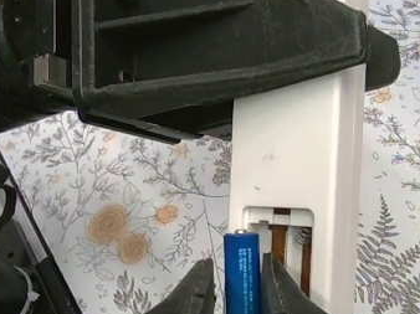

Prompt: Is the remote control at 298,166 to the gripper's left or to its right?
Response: Right.

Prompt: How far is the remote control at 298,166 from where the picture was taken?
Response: 13.3 cm.

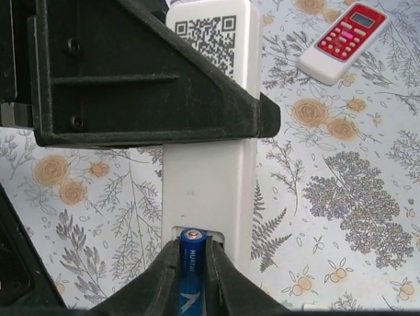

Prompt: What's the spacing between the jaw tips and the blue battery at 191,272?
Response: 1.2 cm.

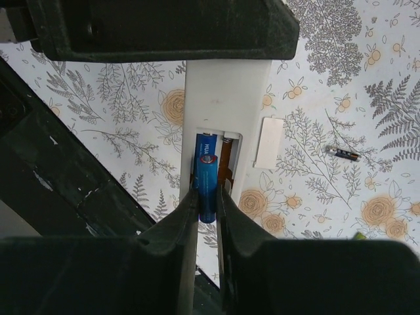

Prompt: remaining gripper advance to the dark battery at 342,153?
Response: 12.2 cm.

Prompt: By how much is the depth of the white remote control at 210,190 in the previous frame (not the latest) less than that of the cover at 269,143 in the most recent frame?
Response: 16.5 cm.

